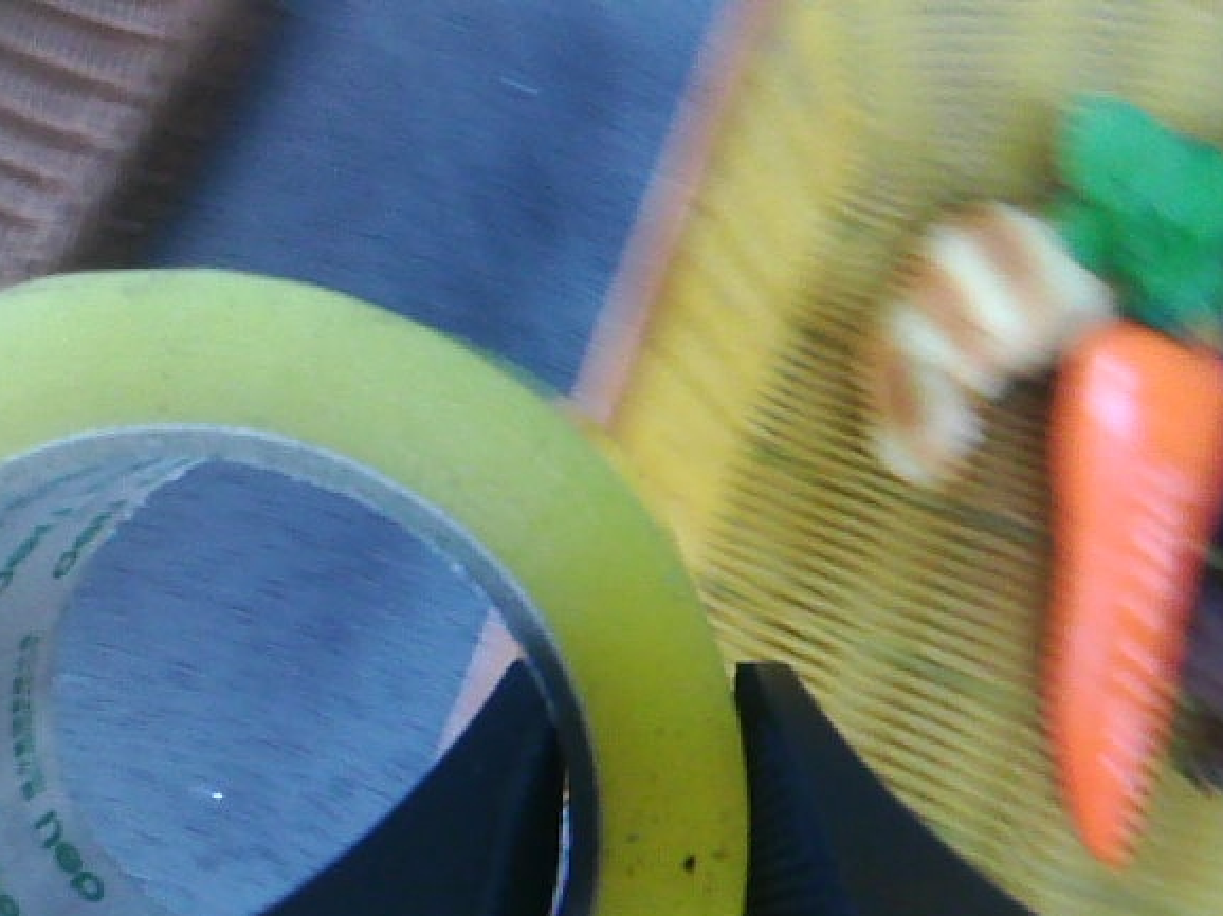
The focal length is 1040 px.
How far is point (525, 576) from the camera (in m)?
0.09
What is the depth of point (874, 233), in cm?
35.8
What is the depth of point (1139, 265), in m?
0.30
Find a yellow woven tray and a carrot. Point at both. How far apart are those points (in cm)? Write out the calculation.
Yellow woven tray: pixel (841, 117), depth: about 34.4 cm
Carrot: pixel (1147, 407), depth: about 28.6 cm
Difference in the image plane: about 12.3 cm
Depth difference = 34.4 - 28.6 = 5.8 cm
Total distance = sqrt(difference in the image plane^2 + depth difference^2) = sqrt(12.3^2 + 5.8^2) = 13.6 cm
